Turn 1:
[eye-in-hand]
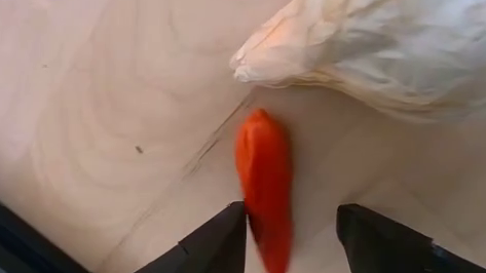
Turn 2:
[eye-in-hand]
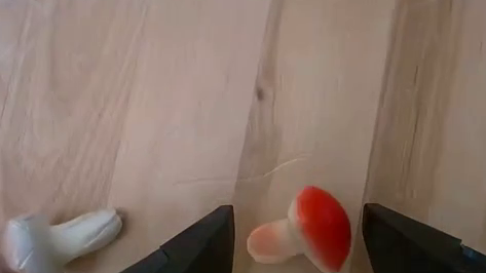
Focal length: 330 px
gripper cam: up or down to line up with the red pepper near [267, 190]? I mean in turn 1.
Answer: Up, in its own frame.
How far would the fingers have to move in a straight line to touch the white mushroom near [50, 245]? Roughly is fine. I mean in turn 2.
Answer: It's 3 inches.
